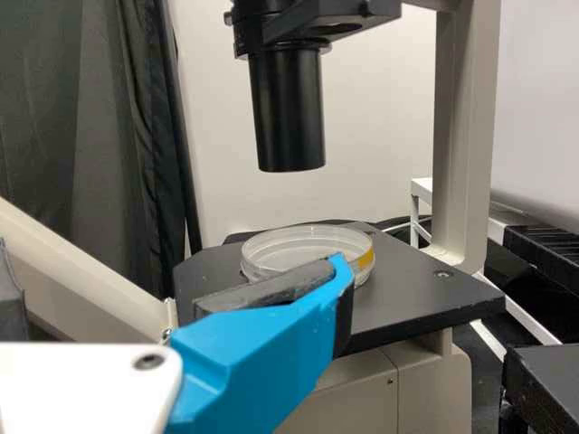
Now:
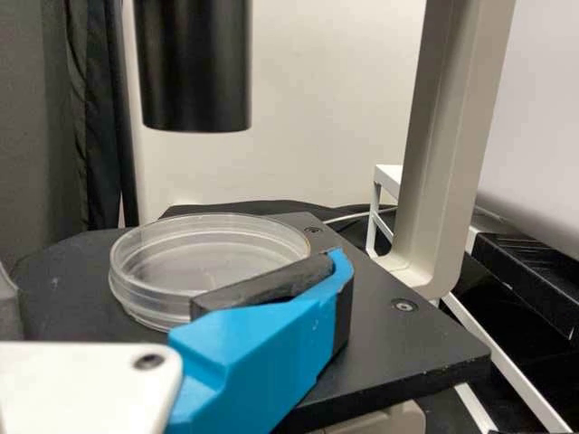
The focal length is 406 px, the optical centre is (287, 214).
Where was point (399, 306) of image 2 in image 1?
[439, 275]
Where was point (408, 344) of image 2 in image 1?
[446, 295]
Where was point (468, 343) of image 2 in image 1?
[488, 291]
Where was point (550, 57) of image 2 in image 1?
[544, 80]
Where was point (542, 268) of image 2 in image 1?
[560, 248]
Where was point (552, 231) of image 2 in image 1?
[562, 216]
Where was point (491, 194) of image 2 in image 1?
[513, 193]
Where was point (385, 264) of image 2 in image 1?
[428, 252]
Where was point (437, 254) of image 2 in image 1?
[466, 240]
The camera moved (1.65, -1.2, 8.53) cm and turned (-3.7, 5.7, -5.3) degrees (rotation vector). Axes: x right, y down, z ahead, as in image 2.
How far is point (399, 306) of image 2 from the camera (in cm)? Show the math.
In image 1: (439, 275)
Lens distortion: small
With the camera's turn undone = (439, 275) rotated by (3.7, -5.7, 5.3) degrees = (389, 258)
Shift in y = 258 - 306 = -48 px
Pixels from centre = 258 - 214 = 44 px
Depth = (focal length · move down - pixels from centre · move ahead) / shift = (406 · (-1.2) - 44 · 8.53) / (-48) = (-487.2 - 375.32) / (-48) = -862.52 / (-48) = 18.0 cm
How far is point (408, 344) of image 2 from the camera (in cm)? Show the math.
In image 1: (446, 295)
Lens distortion: small
With the camera's turn undone = (446, 295) rotated by (3.7, -5.7, 5.3) degrees = (393, 278)
Shift in y = 278 - 344 = -66 px
Pixels from centre = 278 - 214 = 64 px
Depth = (focal length · move down - pixels from centre · move ahead) / shift = (406 · (-1.2) - 64 · 8.53) / (-66) = (-487.2 - 545.92) / (-66) = -1033.12 / (-66) = 15.7 cm
